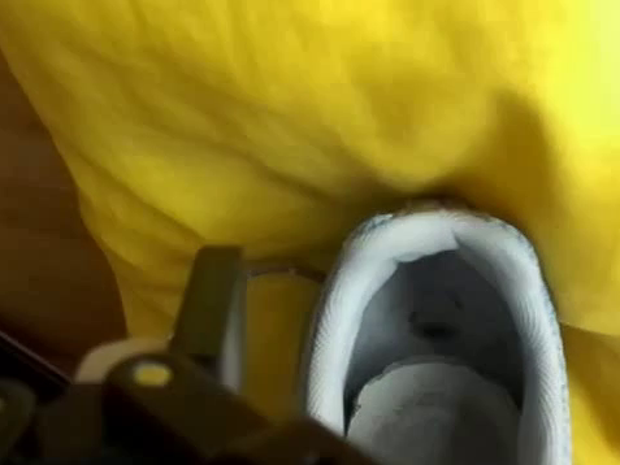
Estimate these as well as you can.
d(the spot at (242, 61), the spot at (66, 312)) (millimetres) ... 321
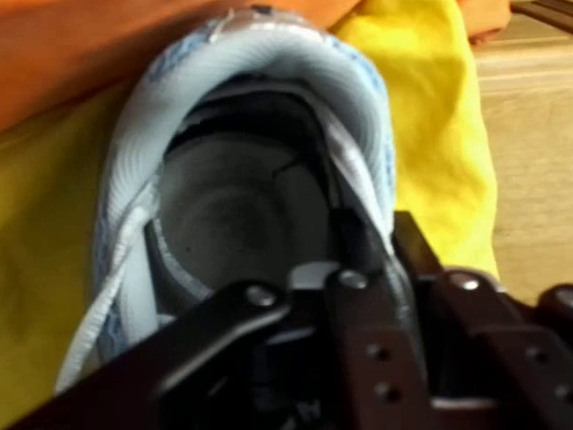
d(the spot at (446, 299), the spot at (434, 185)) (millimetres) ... 125
